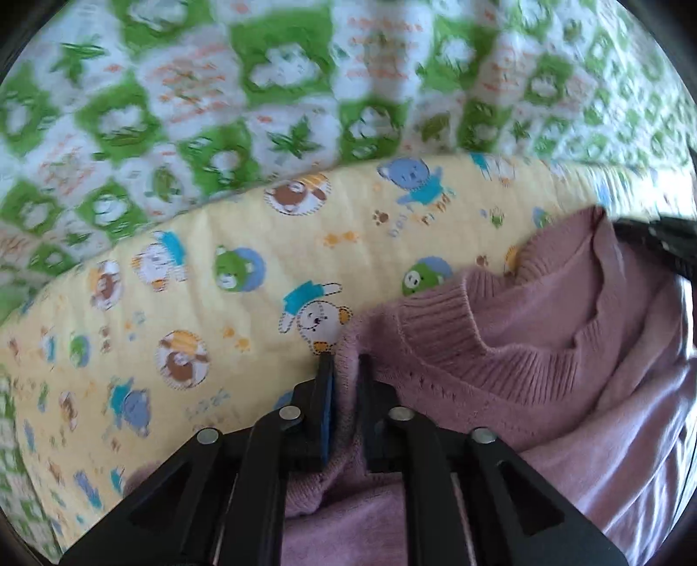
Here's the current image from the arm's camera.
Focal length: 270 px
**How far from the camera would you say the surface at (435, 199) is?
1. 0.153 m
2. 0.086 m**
1. 0.153 m

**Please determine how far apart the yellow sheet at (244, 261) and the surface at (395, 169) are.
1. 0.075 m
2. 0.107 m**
2. 0.107 m

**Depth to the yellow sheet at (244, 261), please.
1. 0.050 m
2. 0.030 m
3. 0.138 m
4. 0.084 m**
3. 0.138 m

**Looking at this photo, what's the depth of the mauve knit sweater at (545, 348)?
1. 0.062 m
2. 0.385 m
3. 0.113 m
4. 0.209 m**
3. 0.113 m

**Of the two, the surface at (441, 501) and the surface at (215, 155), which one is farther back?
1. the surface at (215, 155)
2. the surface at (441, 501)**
1. the surface at (215, 155)

